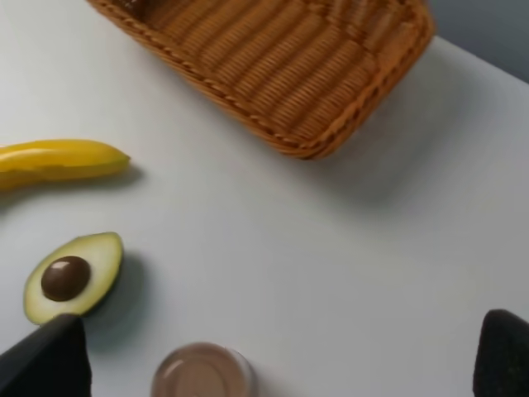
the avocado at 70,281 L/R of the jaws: Left
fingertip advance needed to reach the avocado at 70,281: 23 centimeters
